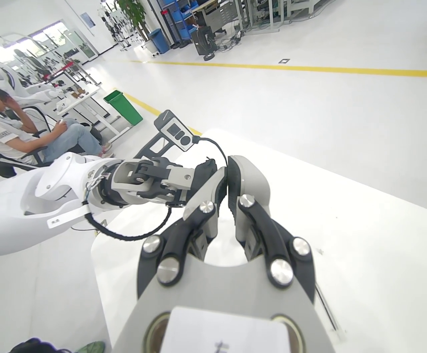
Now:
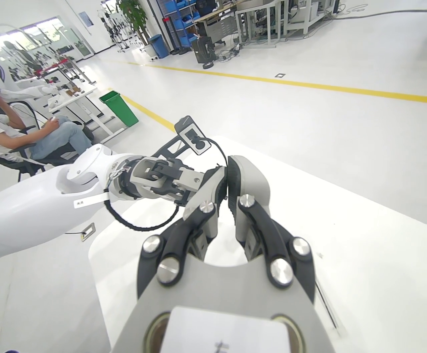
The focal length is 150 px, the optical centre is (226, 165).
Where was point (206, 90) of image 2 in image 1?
[208, 83]
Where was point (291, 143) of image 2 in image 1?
[296, 133]
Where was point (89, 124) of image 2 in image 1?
[97, 125]
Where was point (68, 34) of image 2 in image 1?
[72, 37]
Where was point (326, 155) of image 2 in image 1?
[335, 143]
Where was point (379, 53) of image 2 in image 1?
[392, 28]
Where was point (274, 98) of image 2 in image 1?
[277, 86]
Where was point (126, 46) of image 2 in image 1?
[128, 44]
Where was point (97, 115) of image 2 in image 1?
[104, 116]
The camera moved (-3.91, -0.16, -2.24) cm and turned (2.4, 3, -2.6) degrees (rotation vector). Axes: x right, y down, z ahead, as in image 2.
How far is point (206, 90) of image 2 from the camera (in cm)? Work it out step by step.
In image 1: (208, 83)
Lens distortion: small
Corrected for the turn = (208, 83) rotated by (-2.4, -3, 2.6) degrees = (204, 90)
Disparity in x = 204 - 206 = -2 px, too small to triangulate
Depth ~ 263.0 cm
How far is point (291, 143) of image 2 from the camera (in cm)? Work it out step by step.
In image 1: (296, 133)
Lens distortion: small
Corrected for the turn = (296, 133) rotated by (-2.4, -3, 2.6) degrees = (287, 143)
Disparity in x = 287 - 291 = -4 px, too small to triangulate
Depth ~ 141.4 cm
